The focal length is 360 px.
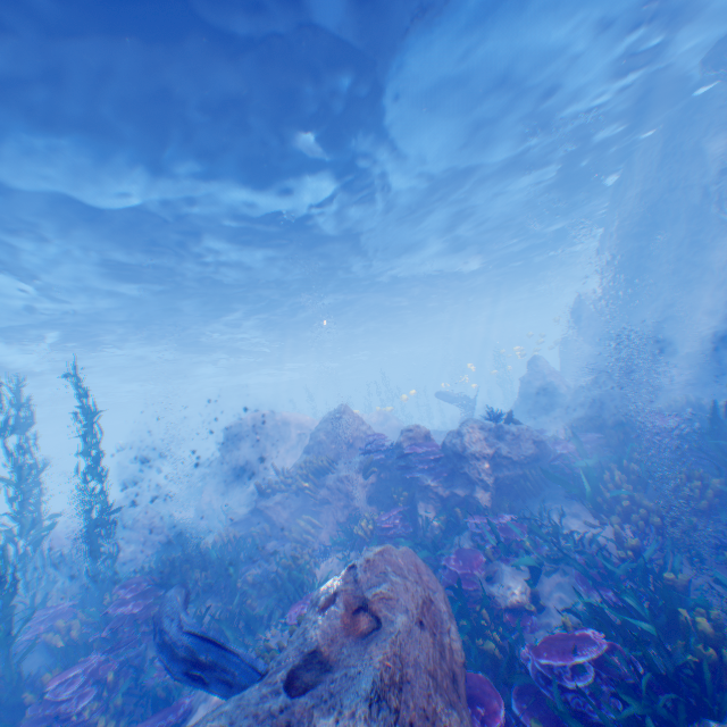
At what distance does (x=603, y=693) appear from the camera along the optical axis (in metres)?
4.41

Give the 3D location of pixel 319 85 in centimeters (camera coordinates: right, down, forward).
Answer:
(-114, -726, 950)

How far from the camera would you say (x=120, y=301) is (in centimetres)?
1942

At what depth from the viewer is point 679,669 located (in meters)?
4.24

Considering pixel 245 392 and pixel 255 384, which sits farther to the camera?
pixel 245 392

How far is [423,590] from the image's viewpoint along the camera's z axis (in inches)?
204

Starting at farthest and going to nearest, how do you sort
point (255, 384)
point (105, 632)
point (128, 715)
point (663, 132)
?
point (255, 384) > point (663, 132) > point (105, 632) > point (128, 715)

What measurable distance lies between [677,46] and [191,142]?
14654 mm

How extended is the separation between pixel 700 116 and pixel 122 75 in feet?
62.1

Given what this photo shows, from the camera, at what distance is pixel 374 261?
71.7 ft

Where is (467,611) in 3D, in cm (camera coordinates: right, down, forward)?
(196, 469, 687)

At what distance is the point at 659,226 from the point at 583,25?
431 inches

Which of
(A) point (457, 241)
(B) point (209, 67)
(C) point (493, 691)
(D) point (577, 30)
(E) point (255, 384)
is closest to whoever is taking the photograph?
(C) point (493, 691)

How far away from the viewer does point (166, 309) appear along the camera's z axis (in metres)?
21.9

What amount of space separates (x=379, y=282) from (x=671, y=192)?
51.9ft

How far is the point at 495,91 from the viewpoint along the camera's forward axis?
11016 millimetres

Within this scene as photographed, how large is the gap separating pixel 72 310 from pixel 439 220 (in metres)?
19.7

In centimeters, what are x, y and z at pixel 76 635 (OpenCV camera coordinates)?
(-677, 642, 858)

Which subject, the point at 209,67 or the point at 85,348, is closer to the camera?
the point at 209,67

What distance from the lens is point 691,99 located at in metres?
13.5

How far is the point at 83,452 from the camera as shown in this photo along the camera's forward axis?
1004 centimetres

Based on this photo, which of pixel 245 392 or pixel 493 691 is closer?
pixel 493 691

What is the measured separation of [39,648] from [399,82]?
17539mm
